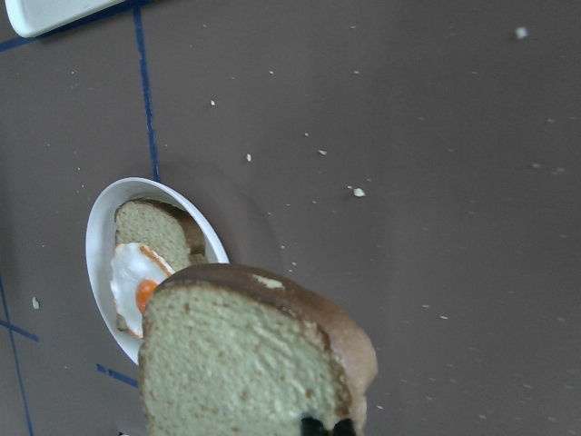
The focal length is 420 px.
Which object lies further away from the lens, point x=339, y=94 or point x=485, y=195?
Point x=339, y=94 is further.
